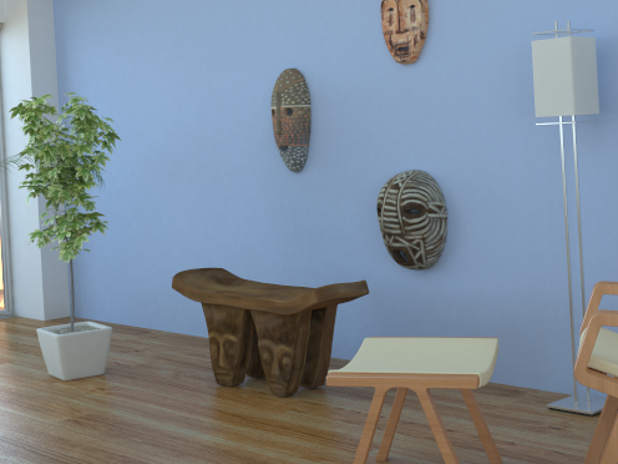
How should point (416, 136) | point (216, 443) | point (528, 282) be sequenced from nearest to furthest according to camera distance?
point (216, 443) → point (528, 282) → point (416, 136)

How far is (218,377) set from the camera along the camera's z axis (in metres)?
5.13

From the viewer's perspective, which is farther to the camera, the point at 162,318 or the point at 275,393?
the point at 162,318

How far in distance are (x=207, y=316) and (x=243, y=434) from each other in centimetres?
99

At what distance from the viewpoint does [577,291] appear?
4628mm

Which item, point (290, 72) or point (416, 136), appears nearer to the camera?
point (416, 136)

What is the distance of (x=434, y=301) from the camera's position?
517cm

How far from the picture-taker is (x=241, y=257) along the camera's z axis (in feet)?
20.0

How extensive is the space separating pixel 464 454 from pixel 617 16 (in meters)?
1.80

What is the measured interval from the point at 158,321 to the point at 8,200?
1.58 meters

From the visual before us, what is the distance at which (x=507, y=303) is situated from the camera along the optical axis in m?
4.88

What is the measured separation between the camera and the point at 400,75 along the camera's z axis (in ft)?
16.9

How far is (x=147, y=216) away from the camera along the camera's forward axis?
668 cm

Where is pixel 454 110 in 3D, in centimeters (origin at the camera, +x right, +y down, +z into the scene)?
(65, -55, 497)

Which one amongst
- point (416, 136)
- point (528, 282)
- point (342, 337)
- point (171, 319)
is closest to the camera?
point (528, 282)

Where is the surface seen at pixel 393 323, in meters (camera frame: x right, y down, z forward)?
(0.40, 0.43, 5.36)

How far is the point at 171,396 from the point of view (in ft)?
16.3

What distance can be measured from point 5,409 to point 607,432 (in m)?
2.58

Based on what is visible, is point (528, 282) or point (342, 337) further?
point (342, 337)

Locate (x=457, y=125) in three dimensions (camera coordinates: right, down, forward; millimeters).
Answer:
(664, -478, 4964)

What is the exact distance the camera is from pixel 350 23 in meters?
5.35

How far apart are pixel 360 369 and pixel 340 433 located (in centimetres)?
89

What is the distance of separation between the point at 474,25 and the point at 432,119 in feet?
1.55
